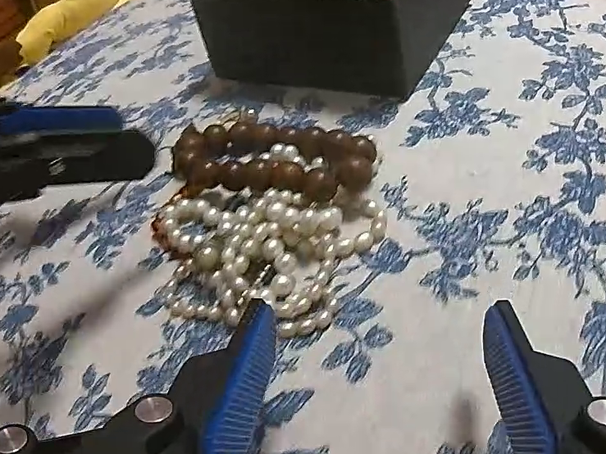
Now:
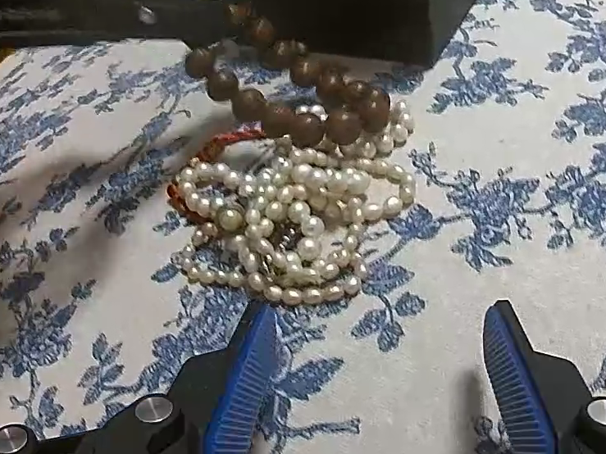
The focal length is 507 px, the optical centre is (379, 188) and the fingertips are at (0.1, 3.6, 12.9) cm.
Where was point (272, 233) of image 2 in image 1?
[248, 270]
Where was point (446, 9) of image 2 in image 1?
[421, 40]
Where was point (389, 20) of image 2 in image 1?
[363, 55]
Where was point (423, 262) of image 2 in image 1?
[392, 296]
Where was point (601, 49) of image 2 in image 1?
[576, 74]
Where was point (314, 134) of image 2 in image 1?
[288, 173]
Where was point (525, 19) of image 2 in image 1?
[501, 46]
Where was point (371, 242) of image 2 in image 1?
[342, 276]
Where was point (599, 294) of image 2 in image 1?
[564, 324]
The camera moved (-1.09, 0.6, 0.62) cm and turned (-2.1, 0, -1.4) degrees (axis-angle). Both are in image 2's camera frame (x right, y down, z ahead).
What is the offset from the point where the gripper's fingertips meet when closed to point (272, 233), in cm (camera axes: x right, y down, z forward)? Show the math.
In image 1: (248, 270)
Lens distortion: too large to triangulate
Depth ≈ 16.8 cm
Right of the camera = (x − centre x) × depth / focal length = (272 − 379) × 16.8 / 507 = -3.5 cm
Down from the camera = (y − centre y) × depth / focal length = (233 − 188) × 16.8 / 507 = 1.5 cm
Offset = (right, down, depth) − fingertips = (-3.5, 1.5, 16.8) − (0.1, 3.6, 12.9) = (-3.6, -2.1, 3.9) cm
If I closed now, would that point be between the fingertips? no
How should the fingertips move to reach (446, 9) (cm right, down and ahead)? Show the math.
In image 1: (421, 40)
Lens distortion: too large to triangulate
Depth ≈ 24.2 cm
Right of the camera ≈ 3.4 cm
Down from the camera ≈ -9.0 cm
Offset = (right, down, depth) − fingertips = (3.4, -9.0, 24.2) − (0.1, 3.6, 12.9) = (3.3, -12.6, 11.3) cm
If I closed now, would that point be between the fingertips? no
